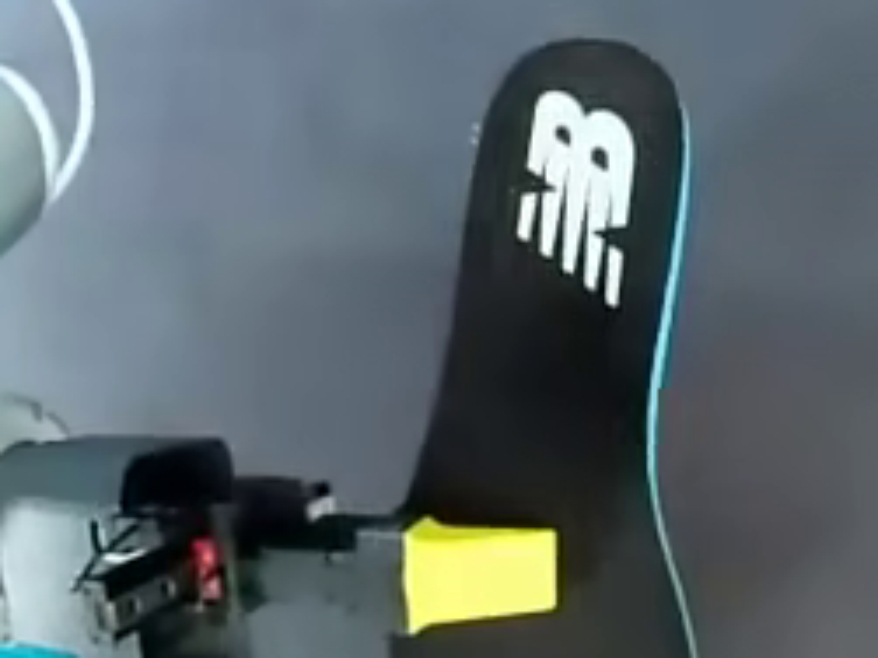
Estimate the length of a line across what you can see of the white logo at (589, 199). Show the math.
Real span ≈ 2.5 cm
Edges: (535, 192), (628, 204)
Apparent span = √((628 - 535)² + (204 - 192)²) = 94 px
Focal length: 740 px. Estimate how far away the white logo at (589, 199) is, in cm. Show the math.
Distance from the camera = focal length × real span / apparent span = 740 × 2.5 / 94 = 19.7 cm
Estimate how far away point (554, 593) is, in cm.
19.2
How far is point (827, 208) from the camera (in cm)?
41.9
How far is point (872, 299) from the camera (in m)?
0.420
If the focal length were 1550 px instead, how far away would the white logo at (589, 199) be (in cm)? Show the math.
Distance from the camera = focal length × real span / apparent span = 1550 × 2.5 / 94 = 41.2 cm
